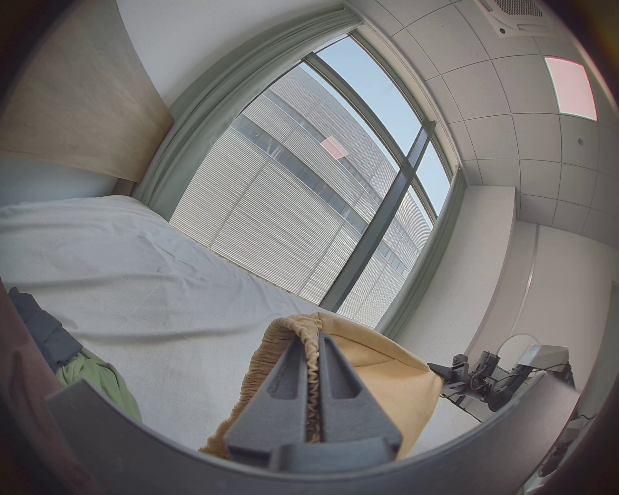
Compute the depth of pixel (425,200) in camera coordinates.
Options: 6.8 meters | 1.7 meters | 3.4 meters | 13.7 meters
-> 1.7 meters
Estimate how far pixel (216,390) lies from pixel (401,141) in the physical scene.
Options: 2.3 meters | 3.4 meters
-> 2.3 meters
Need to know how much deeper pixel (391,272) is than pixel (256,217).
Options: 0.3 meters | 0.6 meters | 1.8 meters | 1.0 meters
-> 0.6 meters
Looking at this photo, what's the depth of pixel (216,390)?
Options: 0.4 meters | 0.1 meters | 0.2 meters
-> 0.2 meters
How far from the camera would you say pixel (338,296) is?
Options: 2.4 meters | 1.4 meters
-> 1.4 meters
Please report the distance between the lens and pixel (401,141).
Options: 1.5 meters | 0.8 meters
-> 1.5 meters
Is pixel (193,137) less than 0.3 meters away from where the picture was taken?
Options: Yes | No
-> No
